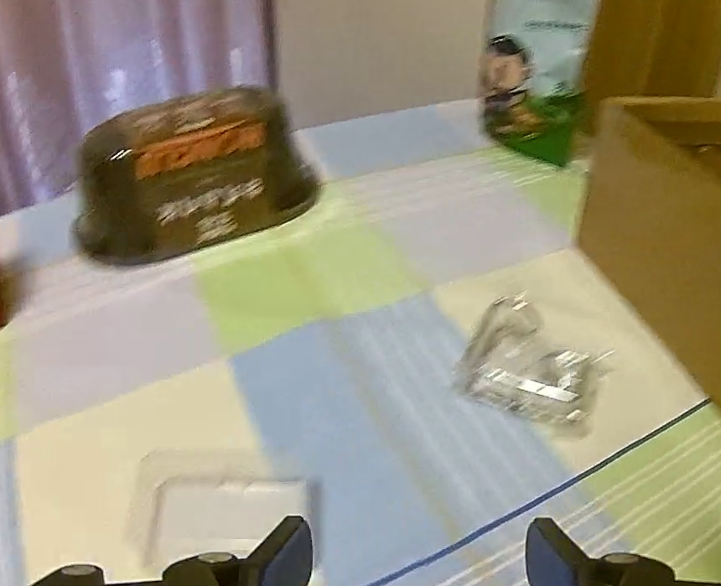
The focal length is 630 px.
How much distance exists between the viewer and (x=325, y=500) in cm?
30.1

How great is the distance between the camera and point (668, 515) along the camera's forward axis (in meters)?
0.285

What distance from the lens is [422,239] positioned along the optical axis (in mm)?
478

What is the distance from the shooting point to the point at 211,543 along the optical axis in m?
0.282

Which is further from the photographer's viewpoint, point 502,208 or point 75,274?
point 502,208

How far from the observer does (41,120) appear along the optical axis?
4.132ft

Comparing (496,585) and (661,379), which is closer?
(496,585)

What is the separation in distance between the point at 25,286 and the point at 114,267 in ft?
0.252

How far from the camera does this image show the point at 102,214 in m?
0.444

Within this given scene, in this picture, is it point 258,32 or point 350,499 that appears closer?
point 350,499

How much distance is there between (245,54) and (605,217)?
116.6cm

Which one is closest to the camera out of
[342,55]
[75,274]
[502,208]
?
[75,274]

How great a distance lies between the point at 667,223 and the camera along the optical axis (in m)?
0.357

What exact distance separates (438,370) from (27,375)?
0.269m

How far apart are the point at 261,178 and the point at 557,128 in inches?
10.79

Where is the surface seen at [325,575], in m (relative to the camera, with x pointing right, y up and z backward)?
(-0.018, -0.130, -0.269)

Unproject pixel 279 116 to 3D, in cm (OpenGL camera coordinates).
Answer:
(-6.5, 13.9, -47.6)

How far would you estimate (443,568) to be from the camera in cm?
27.0

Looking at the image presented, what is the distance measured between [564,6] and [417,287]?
28.5 centimetres

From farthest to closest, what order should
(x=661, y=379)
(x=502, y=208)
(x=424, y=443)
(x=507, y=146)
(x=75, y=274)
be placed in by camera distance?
(x=507, y=146) > (x=502, y=208) > (x=75, y=274) > (x=661, y=379) > (x=424, y=443)

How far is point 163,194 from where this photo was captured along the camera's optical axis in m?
0.444

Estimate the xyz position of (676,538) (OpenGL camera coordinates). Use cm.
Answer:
(16.1, -12.3, -27.2)

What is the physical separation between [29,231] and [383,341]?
0.344m
